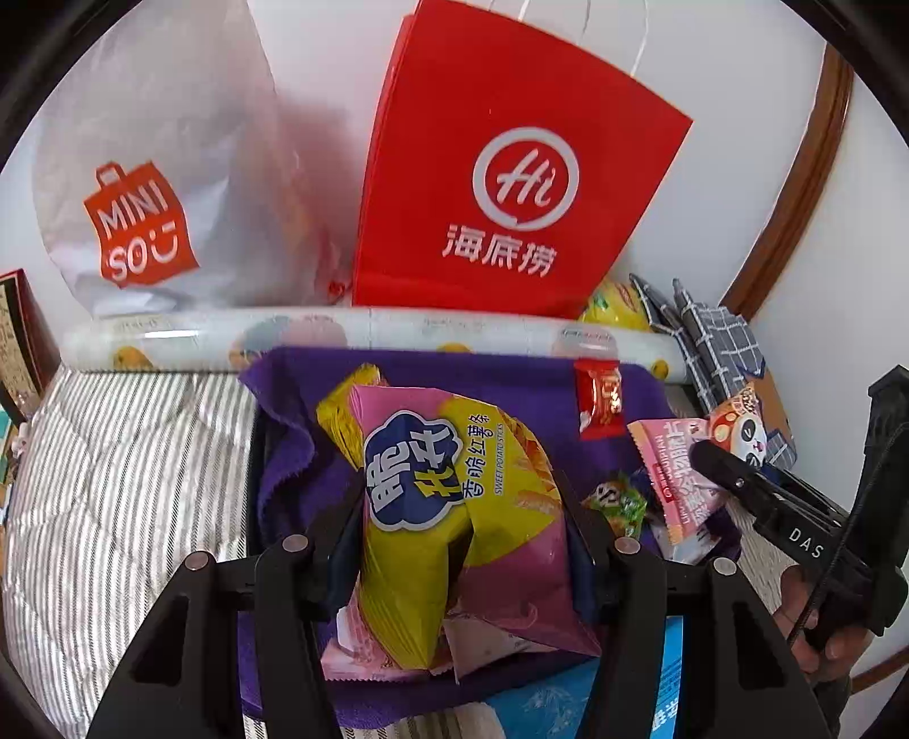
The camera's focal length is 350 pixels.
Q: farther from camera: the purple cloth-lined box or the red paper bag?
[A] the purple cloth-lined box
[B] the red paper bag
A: [A] the purple cloth-lined box
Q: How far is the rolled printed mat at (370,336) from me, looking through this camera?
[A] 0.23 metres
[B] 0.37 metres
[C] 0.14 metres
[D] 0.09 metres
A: [A] 0.23 metres
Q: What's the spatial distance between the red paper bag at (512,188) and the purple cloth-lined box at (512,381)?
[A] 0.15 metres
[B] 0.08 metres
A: [A] 0.15 metres
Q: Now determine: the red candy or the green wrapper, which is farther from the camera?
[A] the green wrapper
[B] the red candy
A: [B] the red candy
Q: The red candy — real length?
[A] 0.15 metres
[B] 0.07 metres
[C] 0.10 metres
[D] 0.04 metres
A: [B] 0.07 metres
